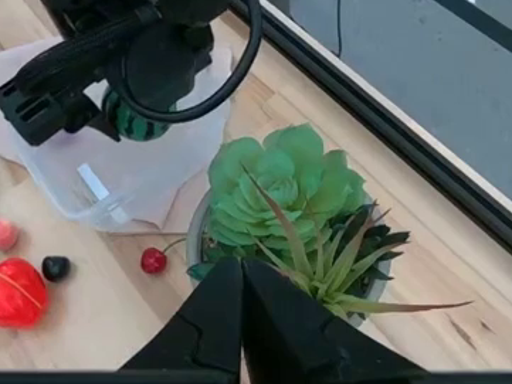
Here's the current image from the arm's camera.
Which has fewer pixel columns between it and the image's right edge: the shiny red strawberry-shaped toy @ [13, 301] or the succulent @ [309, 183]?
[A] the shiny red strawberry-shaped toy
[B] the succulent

[B]

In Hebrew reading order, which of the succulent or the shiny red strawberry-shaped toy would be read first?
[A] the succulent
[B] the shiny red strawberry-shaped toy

[A]

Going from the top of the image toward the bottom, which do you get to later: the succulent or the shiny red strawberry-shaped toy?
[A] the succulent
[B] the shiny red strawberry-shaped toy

[B]

